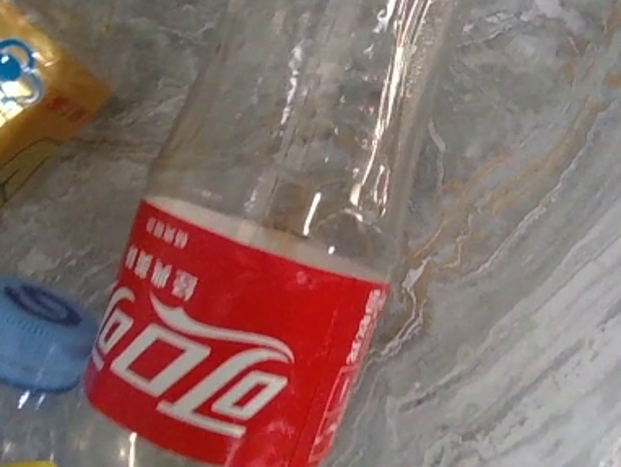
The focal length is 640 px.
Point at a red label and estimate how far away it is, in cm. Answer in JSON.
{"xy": [231, 344], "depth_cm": 12.6}
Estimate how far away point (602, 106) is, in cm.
17.9
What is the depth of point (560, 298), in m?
0.183
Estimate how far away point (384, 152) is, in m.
0.173
